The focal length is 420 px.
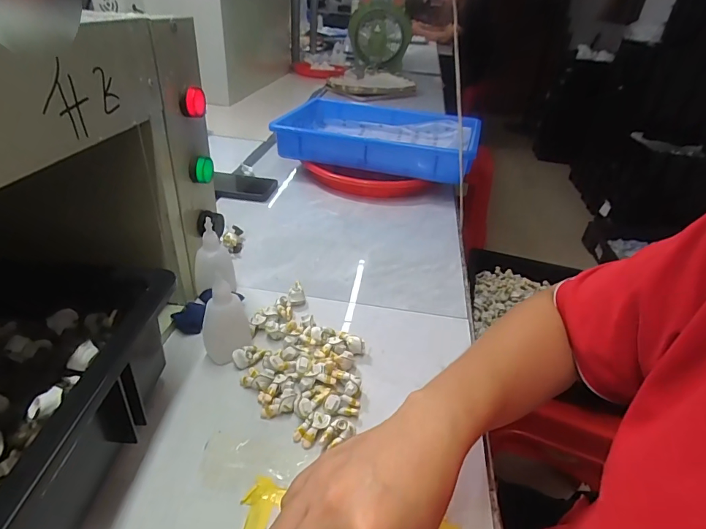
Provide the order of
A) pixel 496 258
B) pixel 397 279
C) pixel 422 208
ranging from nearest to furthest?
pixel 397 279 < pixel 422 208 < pixel 496 258

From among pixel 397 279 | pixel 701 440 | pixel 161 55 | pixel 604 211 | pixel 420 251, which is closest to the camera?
pixel 701 440

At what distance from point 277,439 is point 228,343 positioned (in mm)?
108

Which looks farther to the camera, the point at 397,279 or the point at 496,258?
the point at 496,258

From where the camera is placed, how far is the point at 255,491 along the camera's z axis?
302mm

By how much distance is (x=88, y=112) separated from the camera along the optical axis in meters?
0.279

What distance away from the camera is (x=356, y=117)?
918 millimetres

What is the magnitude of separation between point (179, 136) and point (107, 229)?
116 millimetres

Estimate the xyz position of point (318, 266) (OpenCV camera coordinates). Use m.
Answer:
(-0.046, 0.002, 0.554)

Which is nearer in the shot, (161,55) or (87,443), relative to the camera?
(87,443)

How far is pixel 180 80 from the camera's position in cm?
38.5

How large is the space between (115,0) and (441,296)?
46.01 inches

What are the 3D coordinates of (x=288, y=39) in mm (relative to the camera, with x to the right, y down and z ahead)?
(-296, -1029, 1905)

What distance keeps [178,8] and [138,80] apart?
1.002 metres

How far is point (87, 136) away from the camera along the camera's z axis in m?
0.277

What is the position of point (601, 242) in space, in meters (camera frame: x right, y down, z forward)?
(1.377, -0.123, 2.300)

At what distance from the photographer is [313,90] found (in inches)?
58.42

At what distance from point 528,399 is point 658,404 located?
0.087 m

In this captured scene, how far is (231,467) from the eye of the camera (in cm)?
31.9

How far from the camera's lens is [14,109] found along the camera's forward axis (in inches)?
8.76

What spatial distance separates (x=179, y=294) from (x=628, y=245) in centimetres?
249.2

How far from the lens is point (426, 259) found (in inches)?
23.10

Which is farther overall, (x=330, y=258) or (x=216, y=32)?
(x=216, y=32)
